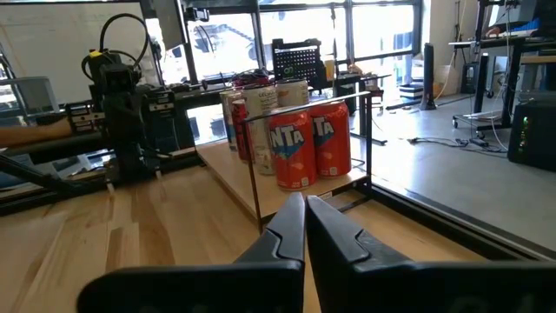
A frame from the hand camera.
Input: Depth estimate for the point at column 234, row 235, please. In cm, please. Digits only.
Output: 42.5
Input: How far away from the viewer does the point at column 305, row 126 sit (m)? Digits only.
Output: 0.406
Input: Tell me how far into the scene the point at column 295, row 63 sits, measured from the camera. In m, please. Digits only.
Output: 2.440
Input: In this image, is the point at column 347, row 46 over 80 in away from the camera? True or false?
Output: true
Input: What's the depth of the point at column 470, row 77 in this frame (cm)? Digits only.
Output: 510.3
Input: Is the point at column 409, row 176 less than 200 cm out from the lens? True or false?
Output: false
